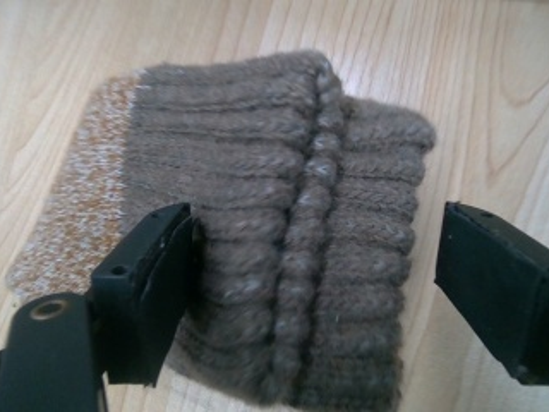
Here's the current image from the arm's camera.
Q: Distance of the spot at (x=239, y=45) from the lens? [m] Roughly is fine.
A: The depth is 0.18 m.
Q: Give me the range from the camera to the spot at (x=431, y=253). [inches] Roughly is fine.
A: Depth: 6 in.
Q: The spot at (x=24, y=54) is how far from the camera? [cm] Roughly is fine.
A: Around 21 cm.
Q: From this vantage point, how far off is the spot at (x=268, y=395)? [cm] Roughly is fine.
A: Its depth is about 8 cm.
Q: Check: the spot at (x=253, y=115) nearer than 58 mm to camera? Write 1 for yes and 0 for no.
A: 0
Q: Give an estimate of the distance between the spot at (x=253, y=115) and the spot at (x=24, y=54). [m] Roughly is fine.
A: About 0.19 m, straight-line.
